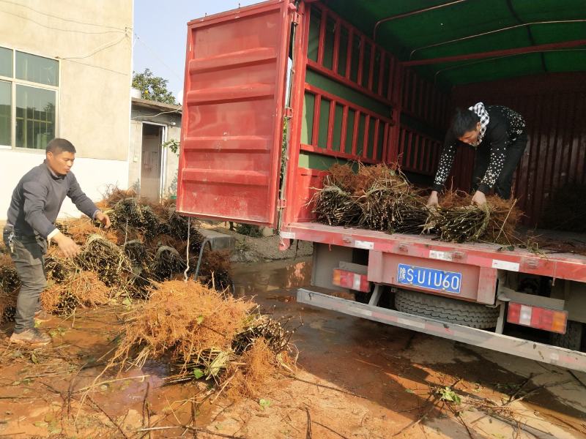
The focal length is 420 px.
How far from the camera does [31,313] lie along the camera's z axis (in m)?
3.51

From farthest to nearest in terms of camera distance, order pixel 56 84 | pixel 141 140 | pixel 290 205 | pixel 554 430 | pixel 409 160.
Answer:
1. pixel 141 140
2. pixel 56 84
3. pixel 409 160
4. pixel 290 205
5. pixel 554 430

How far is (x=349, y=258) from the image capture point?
340 cm

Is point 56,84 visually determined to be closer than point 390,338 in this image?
No

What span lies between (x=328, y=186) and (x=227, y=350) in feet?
5.75

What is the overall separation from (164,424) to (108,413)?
379 mm

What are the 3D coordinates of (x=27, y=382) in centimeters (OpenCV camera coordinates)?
(-182, 112, 285)

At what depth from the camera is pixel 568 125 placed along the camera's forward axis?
598cm

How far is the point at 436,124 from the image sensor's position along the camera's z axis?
6.39 m

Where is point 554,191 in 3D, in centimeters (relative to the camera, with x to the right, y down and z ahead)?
(383, -41, 611)

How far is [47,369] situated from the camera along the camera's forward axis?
3037mm

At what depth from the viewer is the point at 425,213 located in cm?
335

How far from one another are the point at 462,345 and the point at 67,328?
3.74 m

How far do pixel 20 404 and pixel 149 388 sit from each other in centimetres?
75

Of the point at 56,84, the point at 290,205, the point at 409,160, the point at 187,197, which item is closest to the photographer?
the point at 290,205

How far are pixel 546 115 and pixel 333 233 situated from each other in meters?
4.74

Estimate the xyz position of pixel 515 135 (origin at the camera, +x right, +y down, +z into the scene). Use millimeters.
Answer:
(2197, -829, 4121)

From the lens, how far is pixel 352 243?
3146 mm

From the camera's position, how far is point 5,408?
2.52 m

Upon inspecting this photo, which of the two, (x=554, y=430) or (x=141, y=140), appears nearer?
(x=554, y=430)

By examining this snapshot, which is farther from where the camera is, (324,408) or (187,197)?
(187,197)

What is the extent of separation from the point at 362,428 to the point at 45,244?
9.90 feet

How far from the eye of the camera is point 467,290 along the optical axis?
2.68 meters
